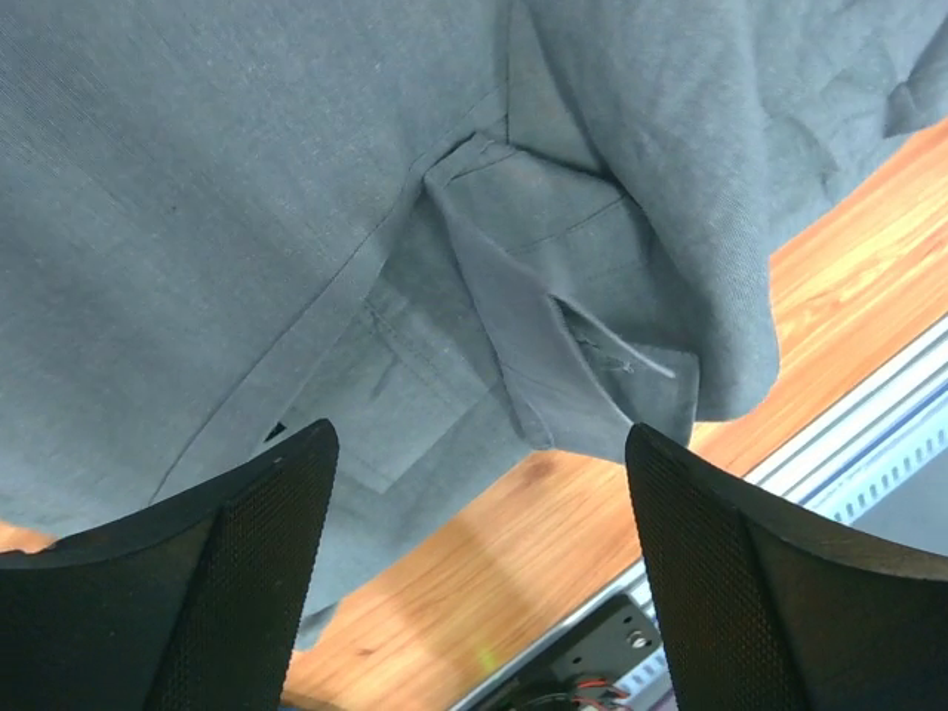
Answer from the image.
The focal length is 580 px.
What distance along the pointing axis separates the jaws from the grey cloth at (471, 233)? ~64mm
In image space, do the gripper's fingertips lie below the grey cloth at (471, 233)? yes
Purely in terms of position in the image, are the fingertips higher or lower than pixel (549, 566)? higher
